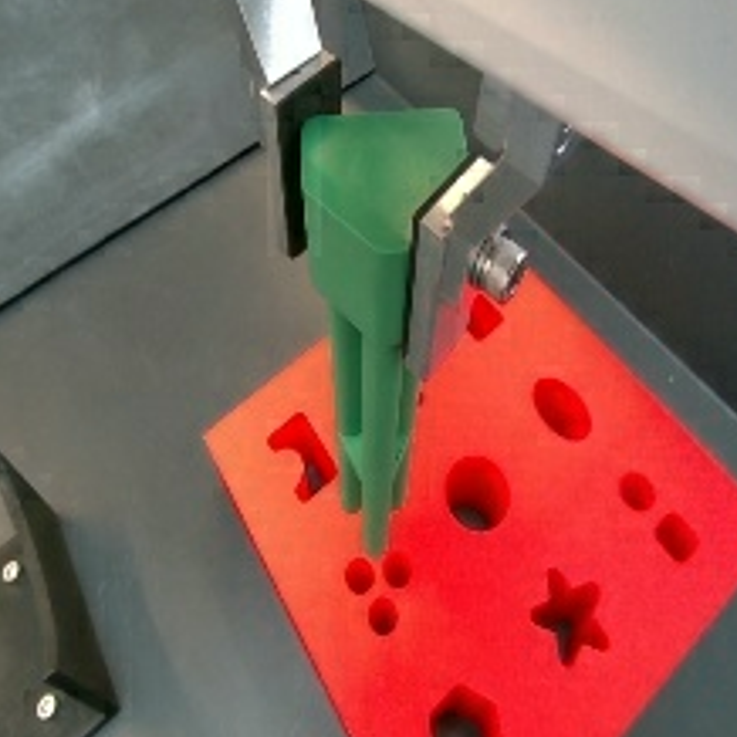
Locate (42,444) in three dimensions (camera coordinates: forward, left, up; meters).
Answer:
(0.371, 0.240, -0.042)

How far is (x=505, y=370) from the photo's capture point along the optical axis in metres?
0.333

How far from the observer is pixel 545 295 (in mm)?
359

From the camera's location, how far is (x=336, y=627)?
0.264 metres

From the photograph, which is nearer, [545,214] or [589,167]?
[589,167]

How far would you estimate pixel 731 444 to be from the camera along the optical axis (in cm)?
36.2

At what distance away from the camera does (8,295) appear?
43.0cm

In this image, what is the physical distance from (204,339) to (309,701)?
0.723 feet

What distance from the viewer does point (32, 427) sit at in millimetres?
378

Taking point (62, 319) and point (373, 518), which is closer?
point (373, 518)

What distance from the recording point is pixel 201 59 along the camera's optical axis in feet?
1.605

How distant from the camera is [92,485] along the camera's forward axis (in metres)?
0.356

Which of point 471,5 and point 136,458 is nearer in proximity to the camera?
point 471,5

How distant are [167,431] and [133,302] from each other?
0.106 metres

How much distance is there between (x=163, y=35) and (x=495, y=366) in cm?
37.7

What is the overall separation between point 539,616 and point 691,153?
25.0cm

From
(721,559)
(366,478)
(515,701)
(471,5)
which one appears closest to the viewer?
(471,5)

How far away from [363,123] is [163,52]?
1.401ft

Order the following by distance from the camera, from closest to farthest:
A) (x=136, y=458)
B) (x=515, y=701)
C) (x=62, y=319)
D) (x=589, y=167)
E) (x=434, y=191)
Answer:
(x=434, y=191) < (x=515, y=701) < (x=136, y=458) < (x=589, y=167) < (x=62, y=319)

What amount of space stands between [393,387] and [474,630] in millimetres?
155

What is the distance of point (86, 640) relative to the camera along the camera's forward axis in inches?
11.45

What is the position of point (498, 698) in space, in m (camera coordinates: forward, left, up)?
(0.249, -0.062, -0.117)

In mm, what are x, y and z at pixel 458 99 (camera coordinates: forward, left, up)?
(495, -82, 185)
